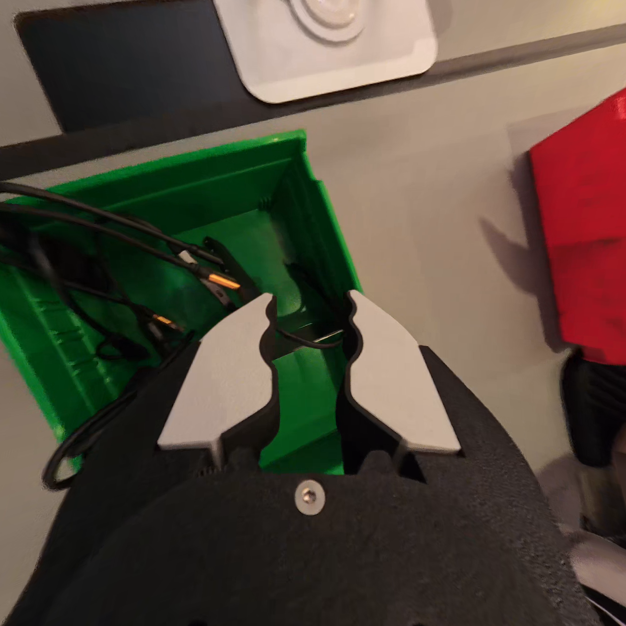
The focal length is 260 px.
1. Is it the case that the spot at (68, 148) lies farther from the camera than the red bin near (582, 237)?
no
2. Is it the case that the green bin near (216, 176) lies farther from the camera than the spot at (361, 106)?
no
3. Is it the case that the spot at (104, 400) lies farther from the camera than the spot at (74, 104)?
no
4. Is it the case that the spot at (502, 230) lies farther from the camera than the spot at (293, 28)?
yes
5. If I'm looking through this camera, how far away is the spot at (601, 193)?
Relative to the camera, the spot at (601, 193) sits at a depth of 0.281 metres.
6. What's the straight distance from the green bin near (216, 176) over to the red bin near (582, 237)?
The distance of the green bin near (216, 176) from the red bin near (582, 237) is about 0.404 metres.
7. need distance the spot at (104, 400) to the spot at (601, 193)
The distance of the spot at (104, 400) from the spot at (601, 193) is about 0.509 metres.
